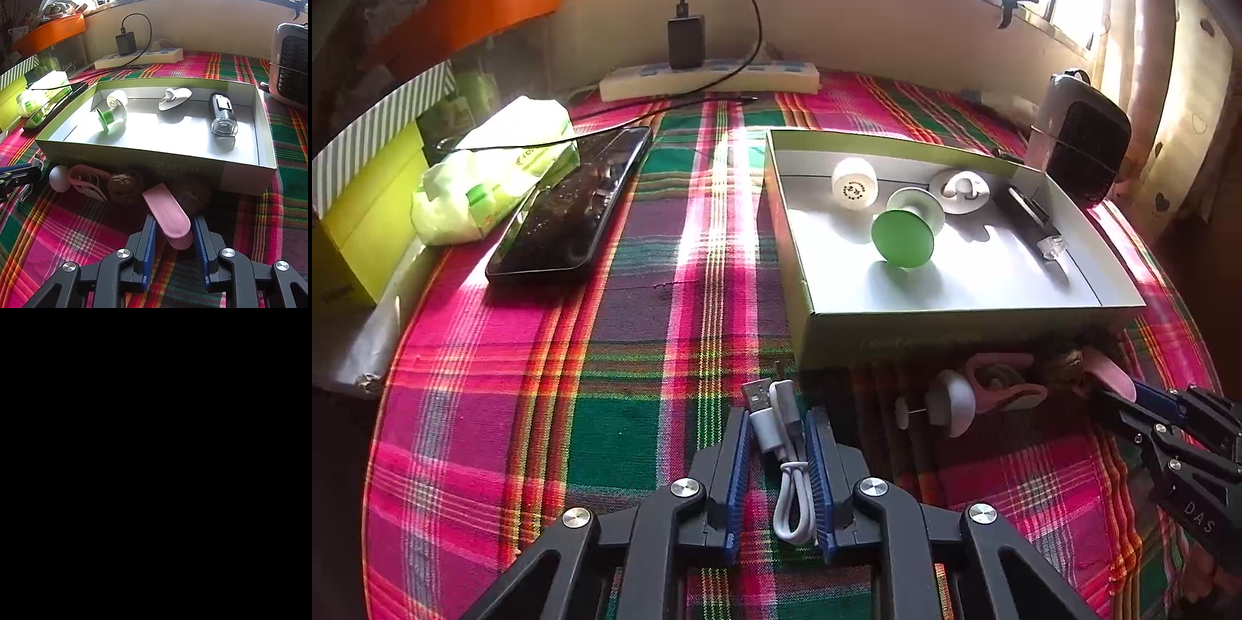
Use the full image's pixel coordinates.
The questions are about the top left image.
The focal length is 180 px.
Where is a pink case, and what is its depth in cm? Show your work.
Pixel: (167, 214)
Edges: (158, 224), (183, 210)
Size in pixels = √((183 − 158)² + (224 − 210)²) = 29 px
True size ≈ 1.8 cm
Depth = focal length × true size / size in pixels = 180 × 1.8 / 29 = 11.2 cm
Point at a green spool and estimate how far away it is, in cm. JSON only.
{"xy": [110, 118], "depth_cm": 19.4}
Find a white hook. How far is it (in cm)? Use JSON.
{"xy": [171, 96], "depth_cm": 20.8}
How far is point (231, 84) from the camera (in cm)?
20.1
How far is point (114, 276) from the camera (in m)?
0.062
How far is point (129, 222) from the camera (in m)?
0.135
